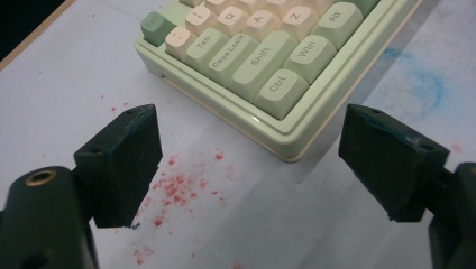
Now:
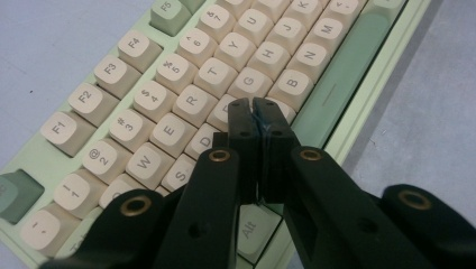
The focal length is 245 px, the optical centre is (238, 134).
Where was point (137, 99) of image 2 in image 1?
out of view
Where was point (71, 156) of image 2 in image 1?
[195, 7]
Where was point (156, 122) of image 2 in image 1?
out of view
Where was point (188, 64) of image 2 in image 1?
out of view
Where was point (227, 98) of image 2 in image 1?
out of view
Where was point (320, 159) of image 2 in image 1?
on the gripper
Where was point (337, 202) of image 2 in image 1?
on the gripper
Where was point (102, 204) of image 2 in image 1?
[219, 20]
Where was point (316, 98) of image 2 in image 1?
out of view
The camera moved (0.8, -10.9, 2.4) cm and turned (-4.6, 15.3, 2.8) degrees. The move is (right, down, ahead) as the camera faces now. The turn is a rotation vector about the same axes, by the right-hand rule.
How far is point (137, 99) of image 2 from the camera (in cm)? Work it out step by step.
Same point in image 1: out of view, so can't triangulate
Depth by eye ≈ 12.1 cm
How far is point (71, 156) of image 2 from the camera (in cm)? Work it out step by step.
Same point in image 1: (195, 7)
Lens distortion: small
Corrected for the turn = (195, 7) rotated by (4.6, -15.3, -2.8) degrees = (110, -29)
Shift in y = -29 - 156 = -185 px
Pixels from centre = -29 - 134 = -163 px
Depth = (focal length * move down - pixels from centre * move ahead) / shift = (245 * (-10.9) - (-163) * 2.4) / (-185) = (-2670.5 - (-391.2)) / (-185) = -2279.3 / (-185) = 12.3 cm
